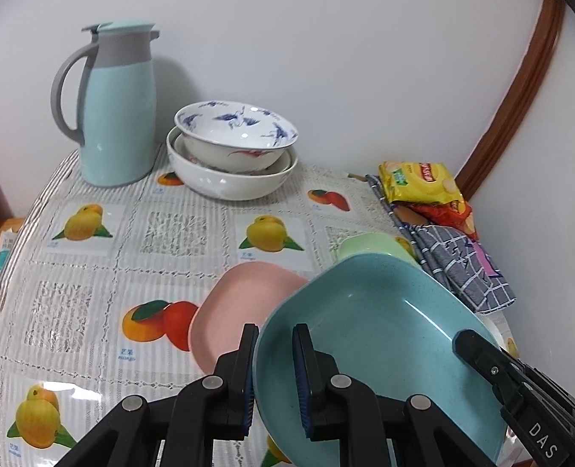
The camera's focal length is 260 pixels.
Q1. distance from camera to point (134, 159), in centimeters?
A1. 32.3 centimeters.

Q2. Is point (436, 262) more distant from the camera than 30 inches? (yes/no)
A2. No.

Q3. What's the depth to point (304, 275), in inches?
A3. 12.4 inches.

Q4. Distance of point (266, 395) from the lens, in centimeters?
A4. 9.2 centimeters.

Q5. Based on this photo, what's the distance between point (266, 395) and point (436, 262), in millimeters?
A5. 402 millimeters.

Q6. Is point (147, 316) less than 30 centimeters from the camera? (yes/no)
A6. Yes.

